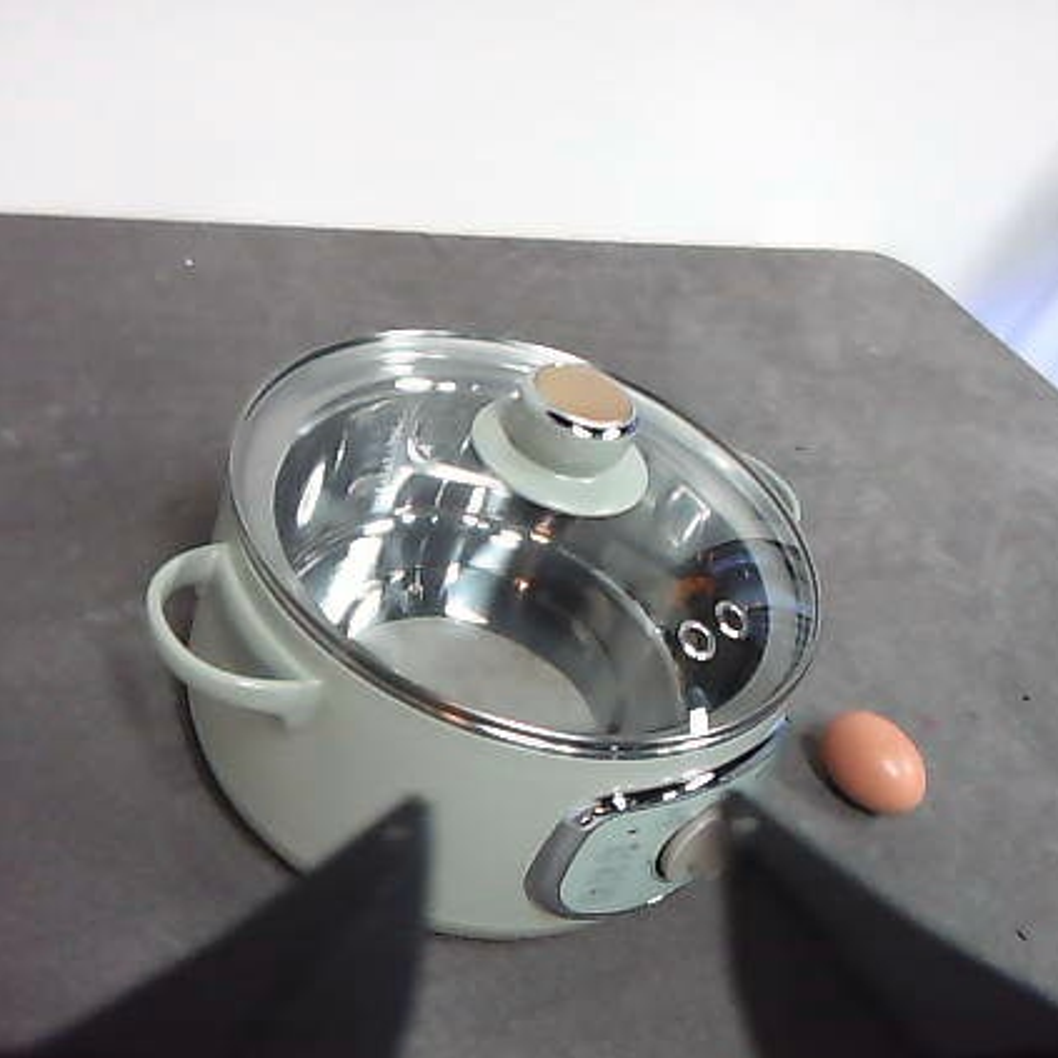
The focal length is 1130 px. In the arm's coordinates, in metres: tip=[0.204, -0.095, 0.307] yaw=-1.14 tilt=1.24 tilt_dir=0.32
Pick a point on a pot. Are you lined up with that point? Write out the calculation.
Pot: pixel (428, 776)
Going straight down, the gripper lands: below the image
Gap right in the image: about 0.009 m
Gap up in the image: about 0.162 m
Image right, in the arm's axes = (cos(yaw), sin(yaw)) = (cos(-1.14), sin(-1.14)) = (0.418, -0.909)
Image up, in the arm's axes = (-sin(yaw), cos(yaw)) = (0.909, 0.418)
Move = gap right * image right + gap up * image up = 0.009 * (0.418, -0.909) + 0.162 * (0.909, 0.418) = (0.151, 0.060) m
New position = tip + move = (0.204, -0.095) + (0.151, 0.060) = (0.355, -0.035) m
Distance to move = sqrt(0.151^2 + 0.060^2) = 0.162 m
Lined up (within 0.02 m)? 0.162 >= 0.02, so no
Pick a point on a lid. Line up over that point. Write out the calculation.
Lid: pixel (516, 536)
Going straight down, the gripper lands: below the image
Gap right in the image: about 0.041 m
Gap up in the image: about 0.350 m
Image right, in the arm's axes = (cos(yaw), sin(yaw)) = (cos(-1.14), sin(-1.14)) = (0.418, -0.909)
Image up, in the arm's axes = (-sin(yaw), cos(yaw)) = (0.909, 0.418)
Move = gap right * image right + gap up * image up = 0.041 * (0.418, -0.909) + 0.350 * (0.909, 0.418) = (0.335, 0.109) m
New position = tip + move = (0.204, -0.095) + (0.335, 0.109) = (0.539, 0.014) m
Distance to move = sqrt(0.335^2 + 0.109^2) = 0.352 m
Lined up before moving (within 0.02 m)? 0.352 >= 0.02, so no
